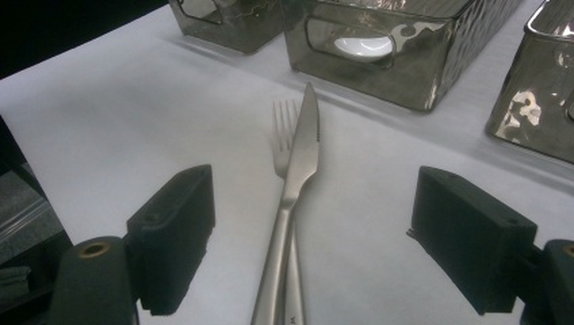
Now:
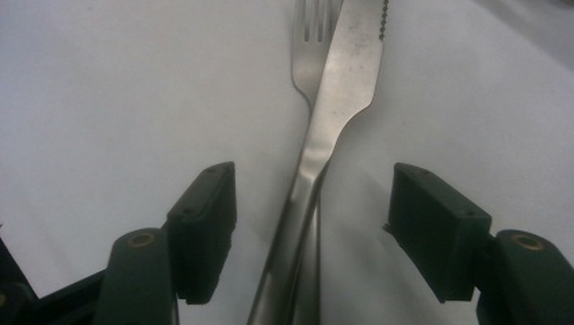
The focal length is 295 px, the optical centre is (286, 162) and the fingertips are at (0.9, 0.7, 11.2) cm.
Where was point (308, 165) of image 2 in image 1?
[284, 205]
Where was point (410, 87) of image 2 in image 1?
[343, 164]
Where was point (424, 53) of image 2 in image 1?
[348, 147]
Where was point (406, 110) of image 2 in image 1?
[343, 176]
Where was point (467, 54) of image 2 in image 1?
[373, 144]
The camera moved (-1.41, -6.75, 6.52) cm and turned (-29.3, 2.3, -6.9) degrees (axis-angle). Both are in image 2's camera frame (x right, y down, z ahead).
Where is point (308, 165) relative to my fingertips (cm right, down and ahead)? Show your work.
In image 1: (284, 205)
Lens distortion: small
With the camera's turn undone = (284, 205) rotated by (29.3, -2.3, 6.9) degrees = (276, 48)
Parallax in y = 48 - 165 = -117 px
Pixels from centre = 48 - 162 = -114 px
Depth = (focal length × move down - pixels from centre × move ahead) / parallax = (295 × (-6.75) - (-114) × 6.52) / (-117) = (-1991.25 - (-743.28)) / (-117) = -1247.97 / (-117) = 10.7 cm
Right of the camera = (x - centre x) × depth / focal length = (308 - 286) × 10.7 / 295 = 0.8 cm
Down from the camera = (y - centre y) × depth / focal length = (165 - 162) × 10.7 / 295 = 0.1 cm
Offset = (right, down, depth) - fingertips = (0.8, 0.1, 10.7) - (0.9, 0.7, 11.2) = (-0.1, -0.6, -0.5) cm
Between the fingers? yes
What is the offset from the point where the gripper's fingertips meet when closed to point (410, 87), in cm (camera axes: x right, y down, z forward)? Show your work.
In image 1: (343, 164)
Lens distortion: small
With the camera's turn undone = (343, 164) rotated by (29.3, -2.3, 6.9) degrees = (347, 8)
Parallax in y = 8 - 87 = -79 px
Pixels from centre = 8 - 162 = -154 px
Depth = (focal length × move down - pixels from centre × move ahead) / parallax = (295 × (-6.75) - (-154) × 6.52) / (-79) = (-1991.25 - (-1004.08)) / (-79) = -987.17 / (-79) = 12.5 cm
Right of the camera = (x - centre x) × depth / focal length = (410 - 286) × 12.5 / 295 = 5.3 cm
Down from the camera = (y - centre y) × depth / focal length = (87 - 162) × 12.5 / 295 = -3.2 cm
Offset = (right, down, depth) - fingertips = (5.3, -3.2, 12.5) - (0.9, 0.7, 11.2) = (4.4, -3.9, 1.3) cm
Between the fingers? no
